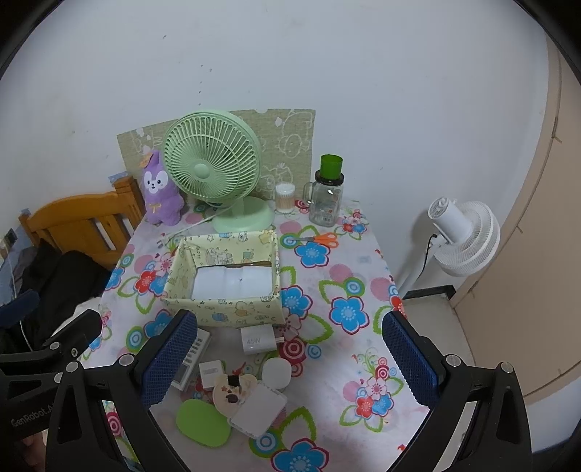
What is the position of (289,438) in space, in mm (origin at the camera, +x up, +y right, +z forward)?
(-288, 2, 249)

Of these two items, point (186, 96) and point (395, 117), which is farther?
point (395, 117)

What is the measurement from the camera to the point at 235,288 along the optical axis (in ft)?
1.450

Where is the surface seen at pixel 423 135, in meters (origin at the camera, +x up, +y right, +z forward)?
(0.353, 0.422, 0.543)

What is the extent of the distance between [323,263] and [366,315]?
0.156 m

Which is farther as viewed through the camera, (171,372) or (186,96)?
(186,96)

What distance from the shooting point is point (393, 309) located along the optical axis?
1.360 ft

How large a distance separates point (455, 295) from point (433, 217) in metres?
0.908

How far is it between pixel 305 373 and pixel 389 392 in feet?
0.504

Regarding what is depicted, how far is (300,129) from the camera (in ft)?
1.775

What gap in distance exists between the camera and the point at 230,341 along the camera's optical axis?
36.8cm

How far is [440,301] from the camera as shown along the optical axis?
4.007 feet

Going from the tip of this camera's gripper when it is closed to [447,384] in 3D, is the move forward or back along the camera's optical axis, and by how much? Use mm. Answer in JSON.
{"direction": "back", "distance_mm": 78}

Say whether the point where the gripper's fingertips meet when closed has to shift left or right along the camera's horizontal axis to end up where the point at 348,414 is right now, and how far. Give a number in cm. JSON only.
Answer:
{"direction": "right", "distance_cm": 9.4}

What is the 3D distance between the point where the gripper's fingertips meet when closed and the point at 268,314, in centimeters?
23.3

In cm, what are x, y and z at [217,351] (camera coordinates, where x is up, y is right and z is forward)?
(-18.2, -12.7, 35.2)

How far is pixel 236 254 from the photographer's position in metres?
0.451

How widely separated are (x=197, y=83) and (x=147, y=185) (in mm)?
312

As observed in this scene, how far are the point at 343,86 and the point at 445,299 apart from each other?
1.436 metres

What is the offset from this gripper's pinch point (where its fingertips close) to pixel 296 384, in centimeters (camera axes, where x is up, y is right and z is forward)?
(-18.4, 1.1, 18.6)

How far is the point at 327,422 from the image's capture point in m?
0.267

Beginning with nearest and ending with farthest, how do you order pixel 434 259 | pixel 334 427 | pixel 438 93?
pixel 334 427
pixel 438 93
pixel 434 259

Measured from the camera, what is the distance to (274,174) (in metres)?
0.632

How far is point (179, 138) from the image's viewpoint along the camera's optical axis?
34.2 centimetres

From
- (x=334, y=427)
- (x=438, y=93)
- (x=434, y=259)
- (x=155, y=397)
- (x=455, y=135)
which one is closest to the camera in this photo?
(x=155, y=397)

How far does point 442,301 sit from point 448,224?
3.110 ft

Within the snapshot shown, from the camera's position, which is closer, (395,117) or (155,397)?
(155,397)
